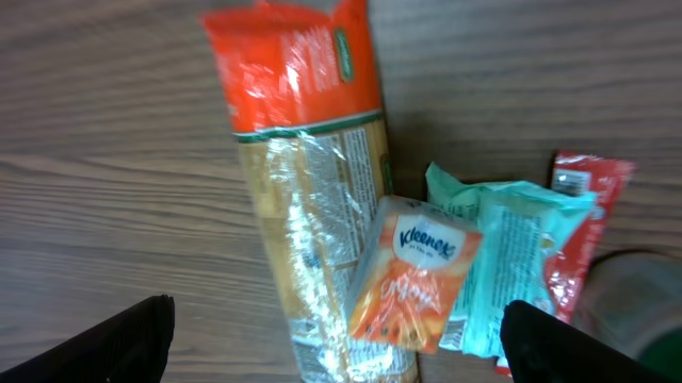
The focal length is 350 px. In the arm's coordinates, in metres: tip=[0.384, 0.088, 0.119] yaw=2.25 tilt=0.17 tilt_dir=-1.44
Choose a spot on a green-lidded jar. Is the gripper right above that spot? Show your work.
Green-lidded jar: pixel (639, 310)
Where the gripper would land: (364, 199)
Offset right in the image ≈ 0.132 m
Offset up in the image ≈ -0.041 m
Image right, in the arm's axes = (cos(yaw), sin(yaw)) = (cos(2.25), sin(2.25)) = (-0.628, 0.778)
Image up, in the arm's axes = (-sin(yaw), cos(yaw)) = (-0.778, -0.628)
Move = offset right · image right + offset up · image up = 0.132 · (-0.628, 0.778) + (-0.041) · (-0.778, -0.628) = (-0.051, 0.128) m
Target = tip + move = (0.384, 0.088) + (-0.051, 0.128) = (0.333, 0.216) m
Length of the move = √((-0.051)² + 0.128²) = 0.138 m
Lined up (within 0.02 m)? 0.138 ≥ 0.02, so no
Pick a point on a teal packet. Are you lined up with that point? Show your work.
Teal packet: pixel (512, 255)
Where the gripper would land: (364, 199)
Offset right in the image ≈ 0.078 m
Offset up in the image ≈ -0.027 m
Image right, in the arm's axes = (cos(yaw), sin(yaw)) = (cos(2.25), sin(2.25)) = (-0.628, 0.778)
Image up, in the arm's axes = (-sin(yaw), cos(yaw)) = (-0.778, -0.628)
Move = offset right · image right + offset up · image up = 0.078 · (-0.628, 0.778) + (-0.027) · (-0.778, -0.628) = (-0.028, 0.078) m
Target = tip + move = (0.384, 0.088) + (-0.028, 0.078) = (0.356, 0.166) m
Length of the move = √((-0.028)² + 0.078²) = 0.083 m
Lined up (within 0.02 m)? 0.083 ≥ 0.02, so no
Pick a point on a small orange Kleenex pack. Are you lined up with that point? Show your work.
Small orange Kleenex pack: pixel (410, 270)
Where the gripper would land: (364, 199)
Offset right in the image ≈ 0.025 m
Offset up in the image ≈ -0.029 m
Image right, in the arm's axes = (cos(yaw), sin(yaw)) = (cos(2.25), sin(2.25)) = (-0.628, 0.778)
Image up, in the arm's axes = (-sin(yaw), cos(yaw)) = (-0.778, -0.628)
Move = offset right · image right + offset up · image up = 0.025 · (-0.628, 0.778) + (-0.029) · (-0.778, -0.628) = (0.007, 0.038) m
Target = tip + move = (0.384, 0.088) + (0.007, 0.038) = (0.391, 0.126) m
Length of the move = √(0.007² + 0.038²) = 0.039 m
Lined up (within 0.02 m)? 0.039 ≥ 0.02, so no
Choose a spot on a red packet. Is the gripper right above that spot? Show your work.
Red packet: pixel (585, 228)
Where the gripper would land: (364, 199)
Offset right in the image ≈ 0.117 m
Offset up in the image ≈ -0.015 m
Image right, in the arm's axes = (cos(yaw), sin(yaw)) = (cos(2.25), sin(2.25)) = (-0.628, 0.778)
Image up, in the arm's axes = (-sin(yaw), cos(yaw)) = (-0.778, -0.628)
Move = offset right · image right + offset up · image up = 0.117 · (-0.628, 0.778) + (-0.015) · (-0.778, -0.628) = (-0.062, 0.100) m
Target = tip + move = (0.384, 0.088) + (-0.062, 0.100) = (0.322, 0.188) m
Length of the move = √((-0.062)² + 0.100²) = 0.118 m
Lined up (within 0.02 m)? 0.118 ≥ 0.02, so no
